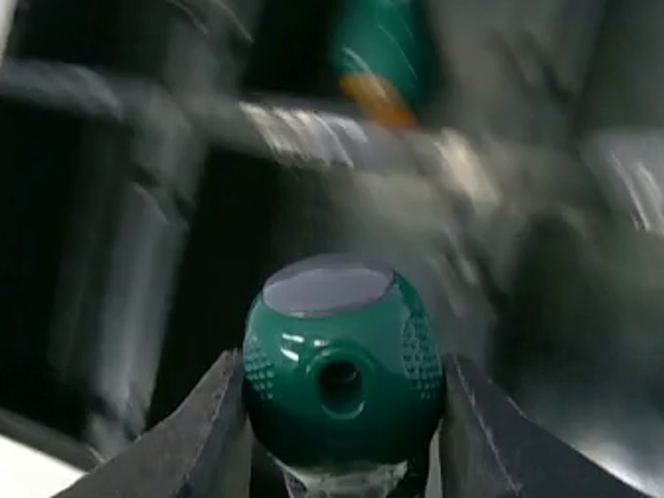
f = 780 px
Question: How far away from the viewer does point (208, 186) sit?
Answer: 28.7 centimeters.

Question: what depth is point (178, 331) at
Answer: 28.7 centimeters.

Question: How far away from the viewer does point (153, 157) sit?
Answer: 29.6 centimeters.

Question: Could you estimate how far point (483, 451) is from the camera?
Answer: 9.4 centimeters.

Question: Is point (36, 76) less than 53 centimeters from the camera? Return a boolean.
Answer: True

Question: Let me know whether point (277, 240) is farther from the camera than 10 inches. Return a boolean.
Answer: True

